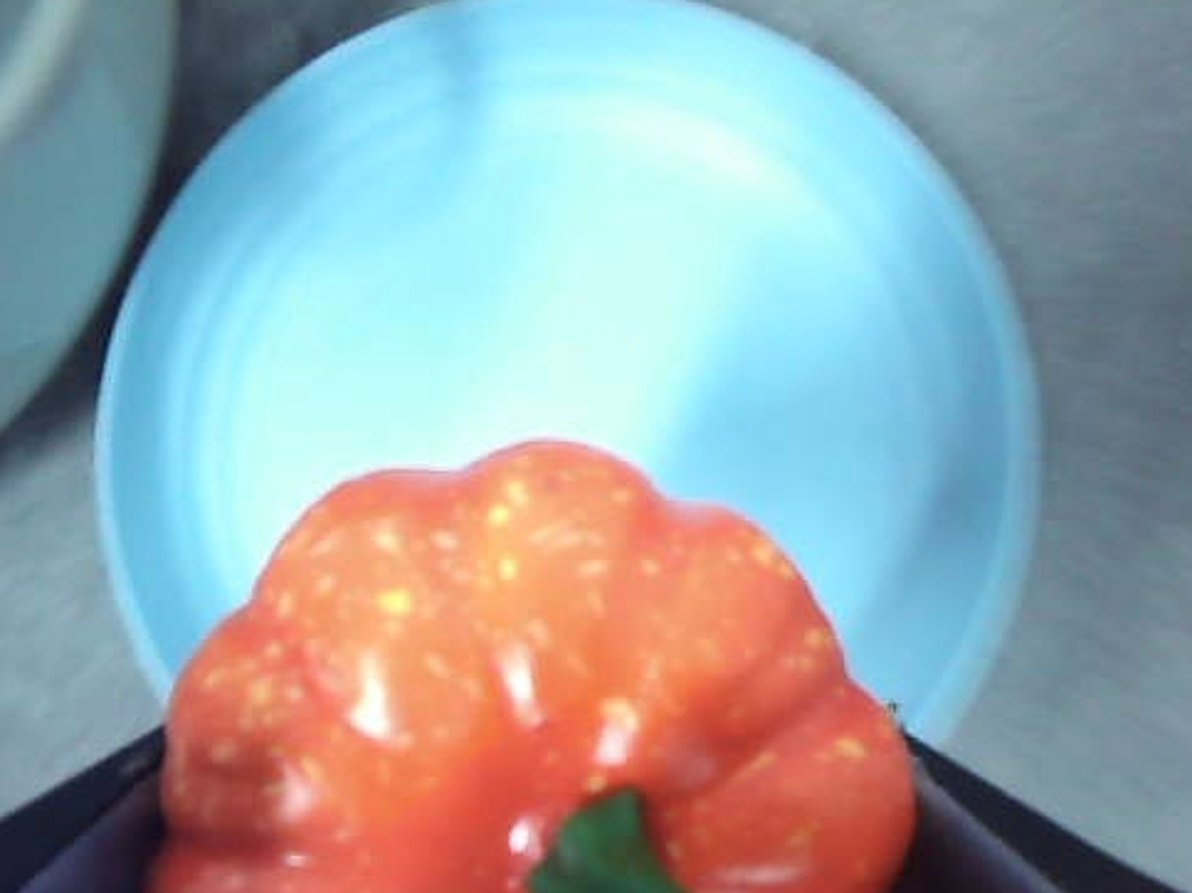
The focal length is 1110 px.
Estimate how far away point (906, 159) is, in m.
0.240
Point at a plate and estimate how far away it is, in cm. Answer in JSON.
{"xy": [571, 272], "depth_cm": 26.7}
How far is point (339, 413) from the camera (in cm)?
27.0
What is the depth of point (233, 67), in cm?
27.9
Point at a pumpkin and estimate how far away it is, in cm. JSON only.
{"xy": [521, 775], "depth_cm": 9.5}
